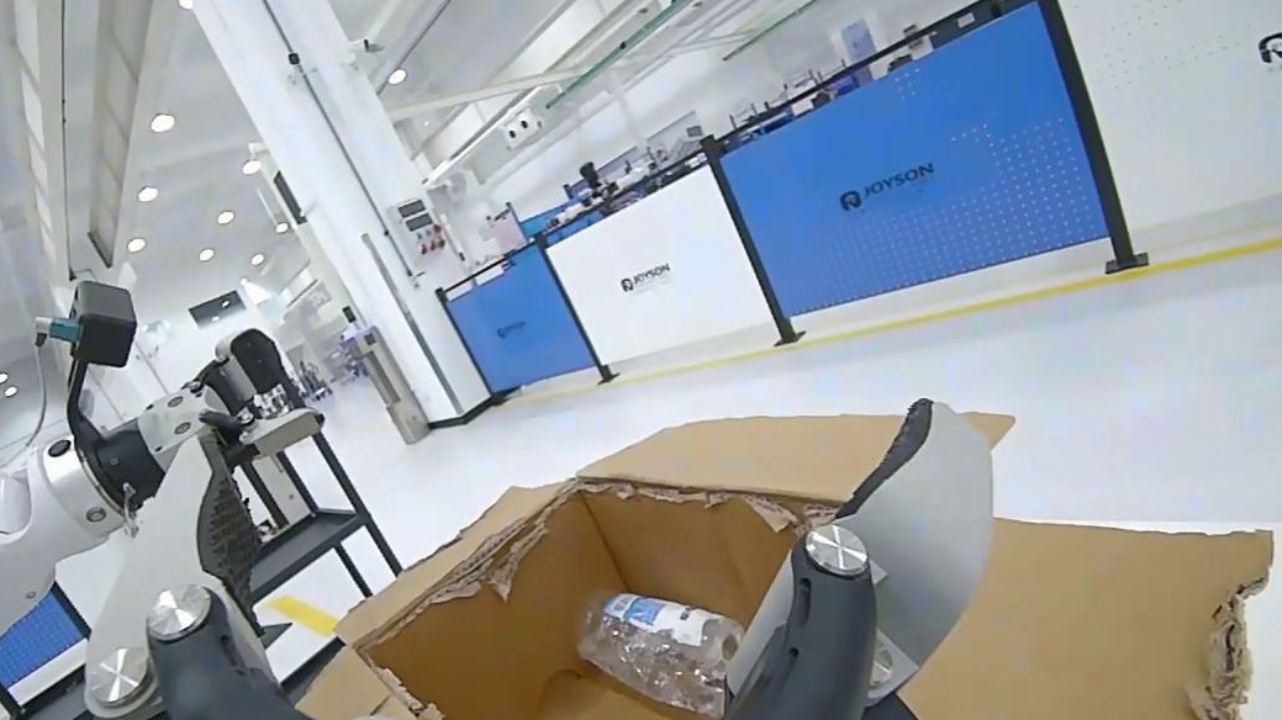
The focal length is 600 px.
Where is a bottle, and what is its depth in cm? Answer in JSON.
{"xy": [669, 651], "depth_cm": 42.2}
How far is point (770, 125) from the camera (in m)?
2.850
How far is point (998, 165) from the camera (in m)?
2.323
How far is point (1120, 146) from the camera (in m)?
2.027
